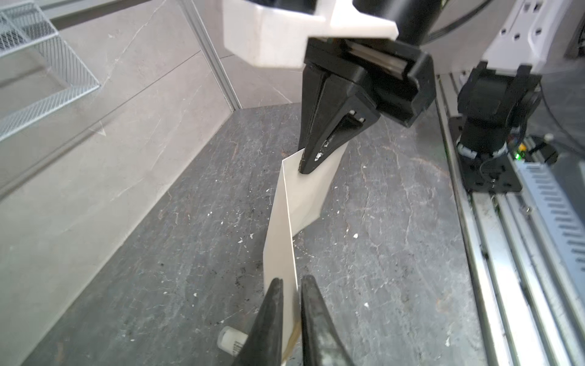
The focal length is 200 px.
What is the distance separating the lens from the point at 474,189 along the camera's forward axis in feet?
1.111

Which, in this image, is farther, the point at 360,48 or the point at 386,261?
the point at 386,261

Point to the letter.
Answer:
[282, 228]

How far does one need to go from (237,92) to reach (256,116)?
182 mm

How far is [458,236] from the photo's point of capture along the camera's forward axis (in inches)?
12.06

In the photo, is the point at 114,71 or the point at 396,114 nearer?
the point at 396,114

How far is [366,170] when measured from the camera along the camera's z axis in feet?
1.448

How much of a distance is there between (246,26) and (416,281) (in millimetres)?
340

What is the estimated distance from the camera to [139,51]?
0.569 meters

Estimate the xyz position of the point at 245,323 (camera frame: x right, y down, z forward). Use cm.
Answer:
(-7.1, 21.4, 31.1)

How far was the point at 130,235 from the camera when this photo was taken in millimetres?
524

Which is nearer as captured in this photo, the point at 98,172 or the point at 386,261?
the point at 386,261

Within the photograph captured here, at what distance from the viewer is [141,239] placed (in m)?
0.502

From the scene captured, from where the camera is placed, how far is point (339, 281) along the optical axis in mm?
311

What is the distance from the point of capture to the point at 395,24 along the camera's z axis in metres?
0.125

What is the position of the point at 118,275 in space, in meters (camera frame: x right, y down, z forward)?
(-0.378, 0.210, 0.446)

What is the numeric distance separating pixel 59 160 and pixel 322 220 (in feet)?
1.858

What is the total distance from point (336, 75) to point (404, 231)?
29.3cm
